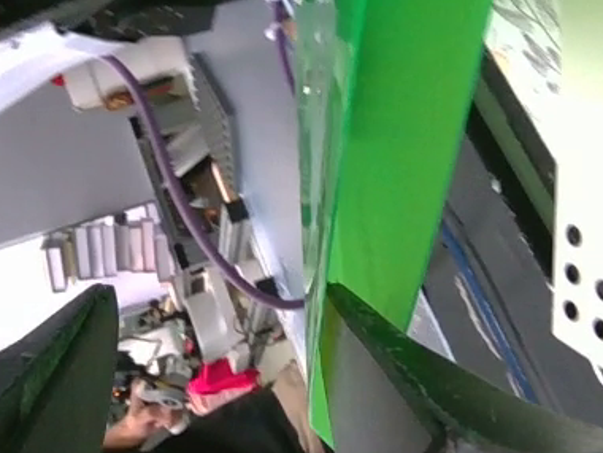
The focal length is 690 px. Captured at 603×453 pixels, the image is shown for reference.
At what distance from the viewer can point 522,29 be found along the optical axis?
267mm

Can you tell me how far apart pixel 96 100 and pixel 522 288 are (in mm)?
687

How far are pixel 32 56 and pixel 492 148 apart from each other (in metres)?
0.269

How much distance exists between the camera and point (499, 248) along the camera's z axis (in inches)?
13.22

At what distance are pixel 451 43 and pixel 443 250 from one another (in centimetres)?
24.9

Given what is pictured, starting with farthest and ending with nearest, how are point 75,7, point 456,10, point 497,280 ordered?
1. point 497,280
2. point 75,7
3. point 456,10

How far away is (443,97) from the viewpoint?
143mm

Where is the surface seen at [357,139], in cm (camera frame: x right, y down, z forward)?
(1.2, -1.9, 15.0)

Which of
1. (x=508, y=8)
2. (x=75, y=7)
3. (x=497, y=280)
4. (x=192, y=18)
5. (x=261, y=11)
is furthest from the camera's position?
(x=261, y=11)

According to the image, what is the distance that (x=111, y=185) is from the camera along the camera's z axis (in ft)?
7.646

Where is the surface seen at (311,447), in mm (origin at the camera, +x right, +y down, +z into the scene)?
(12, 324, 1026)

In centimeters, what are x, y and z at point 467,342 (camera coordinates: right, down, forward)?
(8.8, 6.3, 38.8)

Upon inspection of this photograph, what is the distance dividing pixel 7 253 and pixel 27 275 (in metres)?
0.112

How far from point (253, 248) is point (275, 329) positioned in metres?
0.137

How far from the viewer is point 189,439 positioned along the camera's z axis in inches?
40.90

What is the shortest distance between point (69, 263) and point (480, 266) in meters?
2.020

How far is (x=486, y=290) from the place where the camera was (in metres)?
0.355

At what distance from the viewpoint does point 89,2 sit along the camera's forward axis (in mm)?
196

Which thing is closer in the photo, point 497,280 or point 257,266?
point 497,280

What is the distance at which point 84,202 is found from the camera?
229.2cm

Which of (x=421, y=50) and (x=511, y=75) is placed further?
(x=511, y=75)

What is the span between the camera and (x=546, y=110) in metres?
0.270

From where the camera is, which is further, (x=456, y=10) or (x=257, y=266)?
(x=257, y=266)
